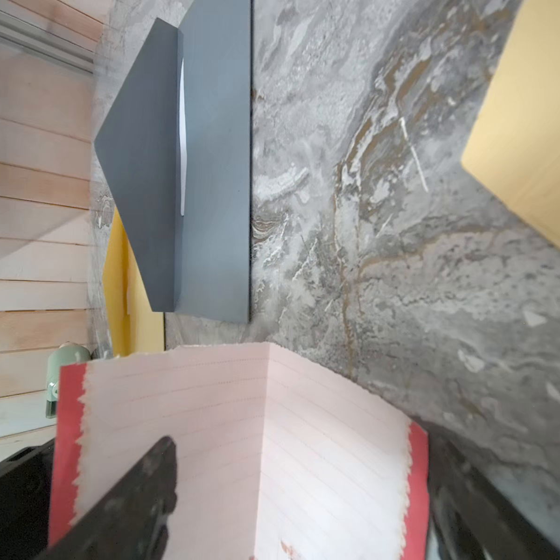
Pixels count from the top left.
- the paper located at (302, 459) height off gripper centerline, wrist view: 2.3 cm down.
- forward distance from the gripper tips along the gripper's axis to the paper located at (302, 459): 1.4 cm.
